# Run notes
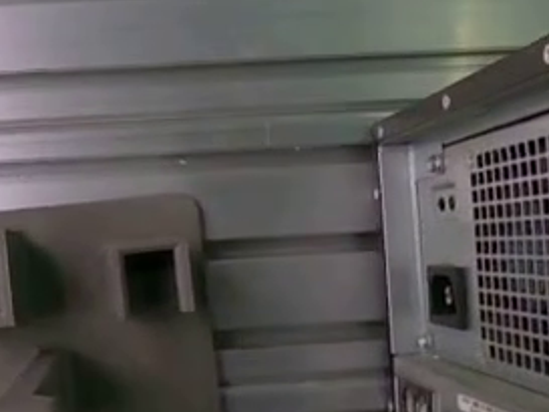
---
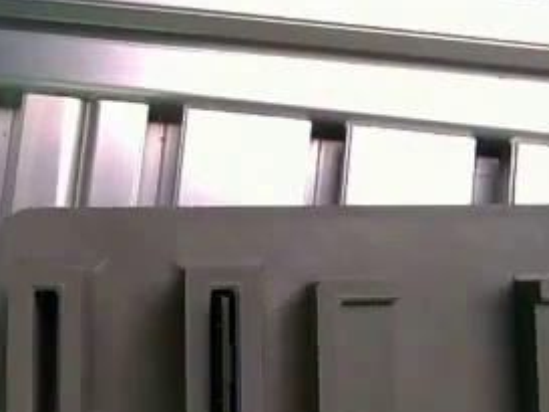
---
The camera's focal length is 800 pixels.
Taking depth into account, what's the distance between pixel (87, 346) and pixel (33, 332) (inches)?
~0.5 in
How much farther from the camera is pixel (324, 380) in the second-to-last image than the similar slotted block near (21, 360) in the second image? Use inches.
8.0 in
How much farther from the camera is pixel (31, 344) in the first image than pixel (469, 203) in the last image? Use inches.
5.0 in
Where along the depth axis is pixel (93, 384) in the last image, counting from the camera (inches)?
~6.7 in
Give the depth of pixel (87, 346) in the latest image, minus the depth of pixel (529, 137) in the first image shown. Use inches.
-3.7 in
